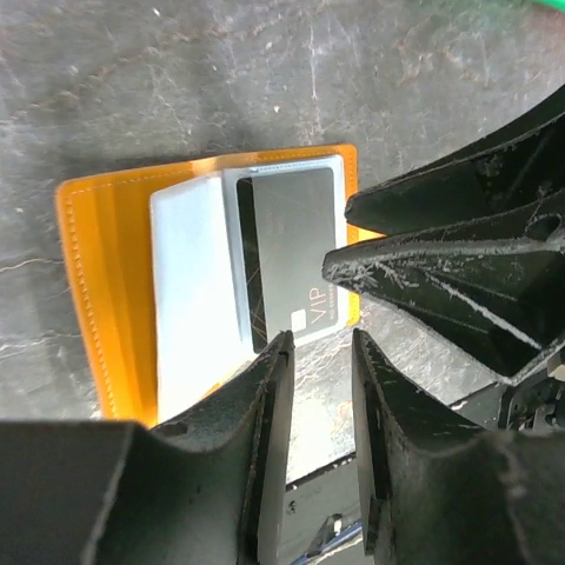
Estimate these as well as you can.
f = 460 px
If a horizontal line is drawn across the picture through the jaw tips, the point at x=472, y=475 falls below it.
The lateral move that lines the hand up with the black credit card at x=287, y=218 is 0.016 m left.
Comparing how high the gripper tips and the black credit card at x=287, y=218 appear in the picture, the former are lower.
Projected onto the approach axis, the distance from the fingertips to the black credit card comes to 0.084 m.
